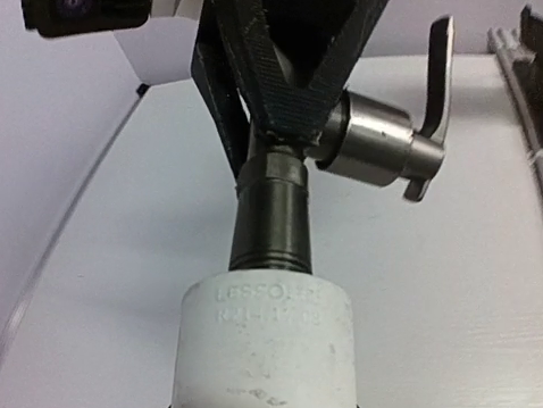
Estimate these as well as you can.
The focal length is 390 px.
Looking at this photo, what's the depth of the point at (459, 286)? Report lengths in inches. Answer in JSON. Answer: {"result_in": 14.0}
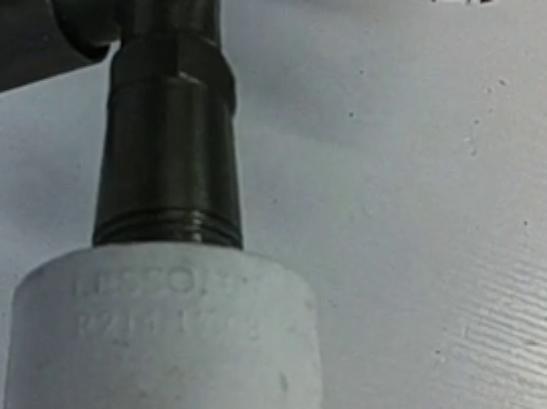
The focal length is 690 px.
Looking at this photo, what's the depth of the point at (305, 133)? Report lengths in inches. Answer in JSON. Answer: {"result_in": 11.4}
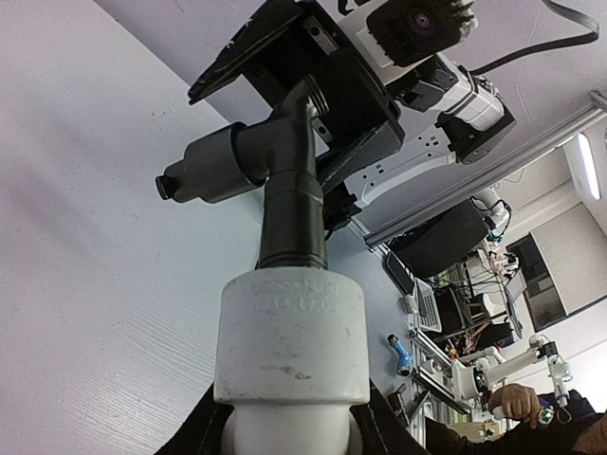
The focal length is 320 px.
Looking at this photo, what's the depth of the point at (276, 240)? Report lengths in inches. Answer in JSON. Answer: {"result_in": 3.3}
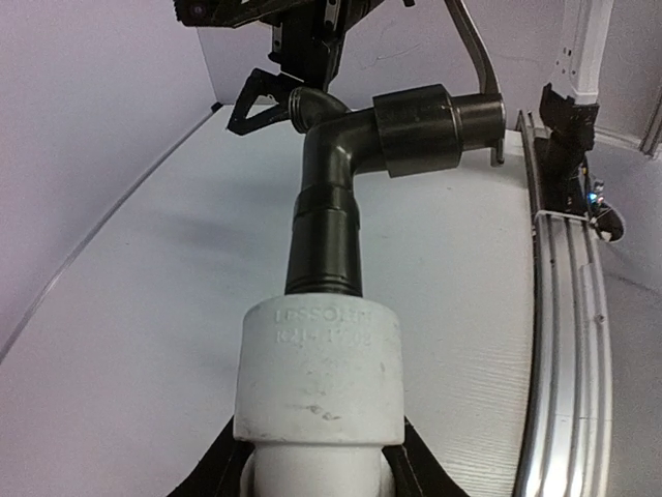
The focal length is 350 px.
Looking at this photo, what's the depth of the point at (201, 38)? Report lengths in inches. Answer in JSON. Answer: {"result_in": 29.5}
